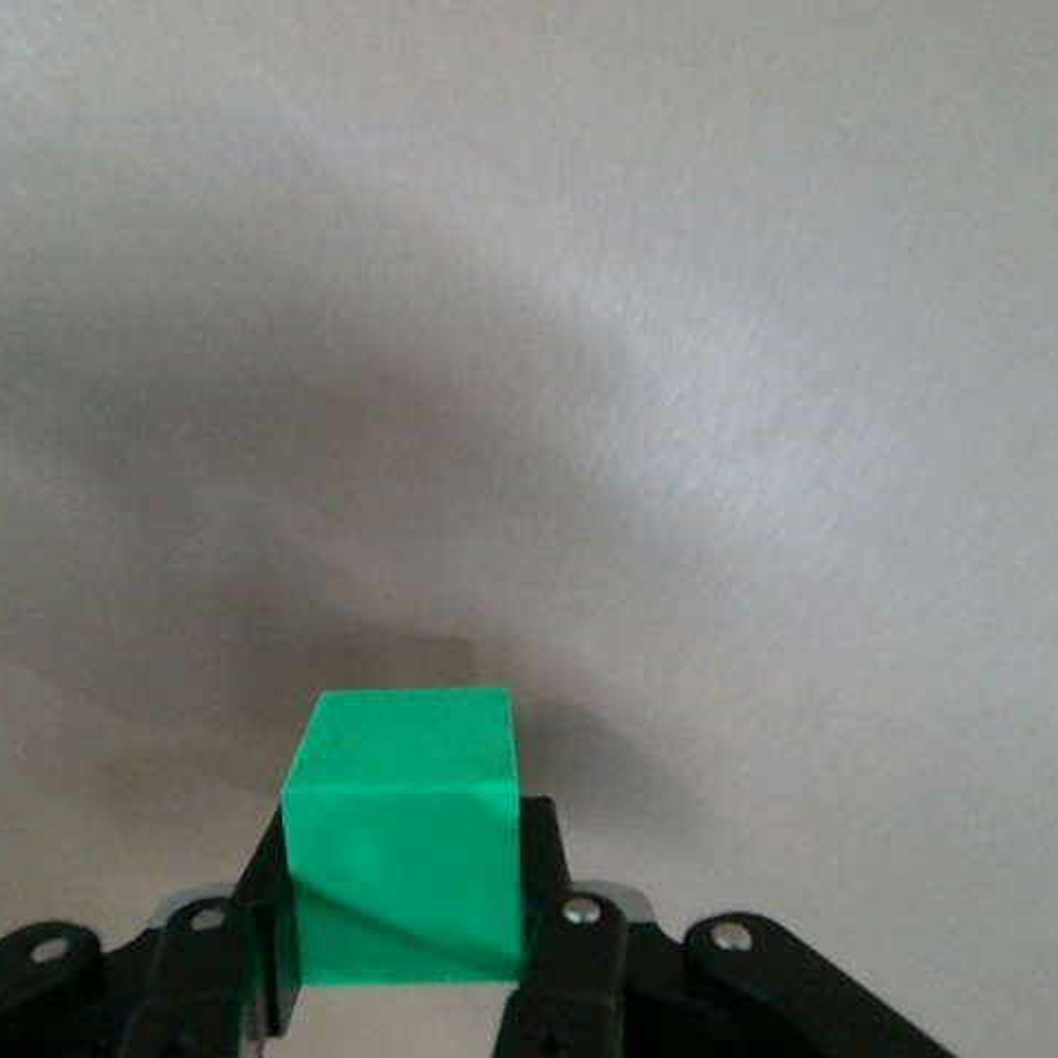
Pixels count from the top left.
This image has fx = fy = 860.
Please, the length of the green cube? Tell me briefly. About 49 millimeters, I think.
Give your best guess for how wide the green cube is. Tell me briefly. Something like 34 millimeters.
